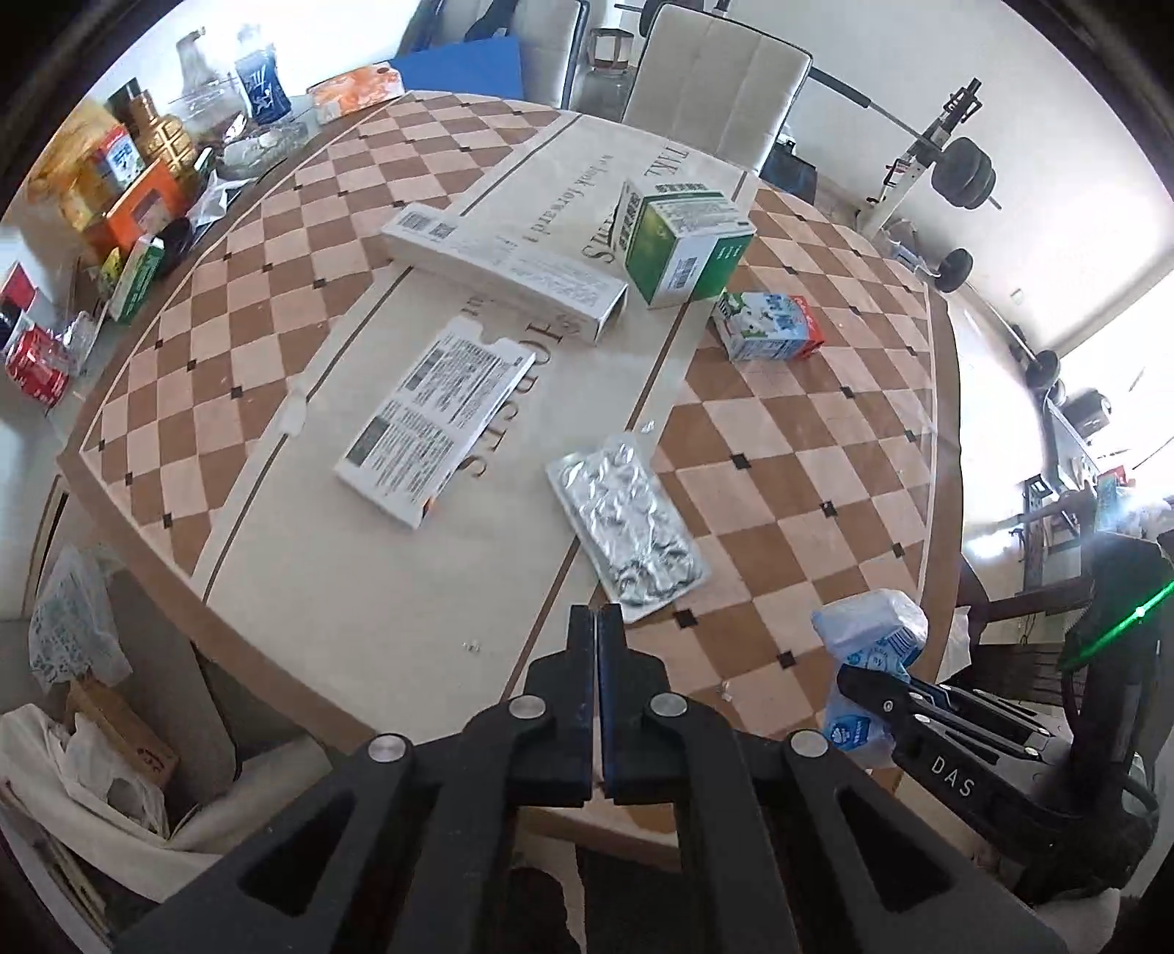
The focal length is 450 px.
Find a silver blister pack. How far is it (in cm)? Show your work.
Pixel: (628, 539)
Endpoints: (590, 453), (669, 603)
Span in pixels = √((669 − 590)² + (603 − 453)²) = 170 px
Actual span ≈ 11.3 cm
Distance = focal length × actual span / span in pixels = 450 × 11.3 / 170 = 29.9 cm
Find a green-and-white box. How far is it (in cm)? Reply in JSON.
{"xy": [678, 245], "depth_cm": 28.8}
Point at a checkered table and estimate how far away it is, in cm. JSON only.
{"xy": [807, 470], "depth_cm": 33.0}
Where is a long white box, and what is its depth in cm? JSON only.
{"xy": [507, 271], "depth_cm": 30.5}
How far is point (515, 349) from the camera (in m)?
0.305
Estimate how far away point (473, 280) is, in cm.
31.7
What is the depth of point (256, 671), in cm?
23.3
